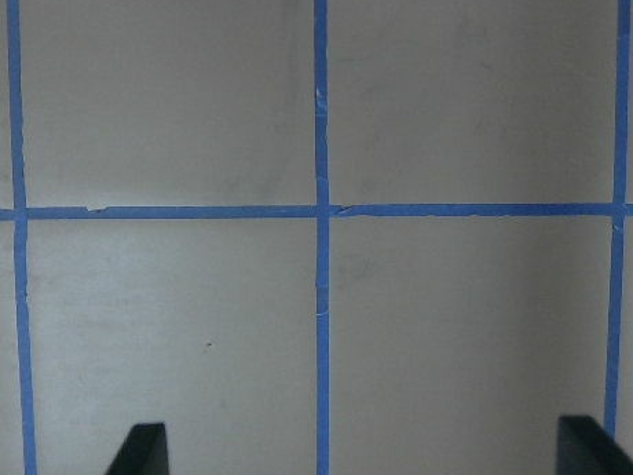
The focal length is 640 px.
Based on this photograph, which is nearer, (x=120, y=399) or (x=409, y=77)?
(x=409, y=77)

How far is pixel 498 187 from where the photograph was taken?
0.513 m

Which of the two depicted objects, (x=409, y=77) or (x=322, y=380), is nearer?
(x=409, y=77)

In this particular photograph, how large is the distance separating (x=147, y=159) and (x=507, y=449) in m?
0.380

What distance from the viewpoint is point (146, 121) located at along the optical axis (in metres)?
0.507

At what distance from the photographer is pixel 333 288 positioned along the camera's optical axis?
1.721ft

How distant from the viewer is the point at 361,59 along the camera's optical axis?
50.0cm

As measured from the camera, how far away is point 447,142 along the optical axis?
0.508 m

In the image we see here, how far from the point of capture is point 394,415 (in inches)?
21.22

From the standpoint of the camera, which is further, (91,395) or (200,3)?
(91,395)

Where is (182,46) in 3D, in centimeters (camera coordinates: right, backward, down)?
(-10.6, -49.8, -15.1)

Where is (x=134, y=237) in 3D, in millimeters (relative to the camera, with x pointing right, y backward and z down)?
(-148, -519, 0)

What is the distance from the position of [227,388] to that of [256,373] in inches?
1.07

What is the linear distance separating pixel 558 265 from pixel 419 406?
0.162 m

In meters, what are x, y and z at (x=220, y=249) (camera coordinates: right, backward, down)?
(-0.078, -0.520, 0.010)

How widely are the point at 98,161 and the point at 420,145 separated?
259mm

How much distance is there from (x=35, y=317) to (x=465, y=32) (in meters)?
0.417

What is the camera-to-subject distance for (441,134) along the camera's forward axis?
50.8 cm

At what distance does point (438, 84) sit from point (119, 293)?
308 millimetres

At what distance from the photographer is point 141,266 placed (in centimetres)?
52.3

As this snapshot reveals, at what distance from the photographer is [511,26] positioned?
0.496 metres
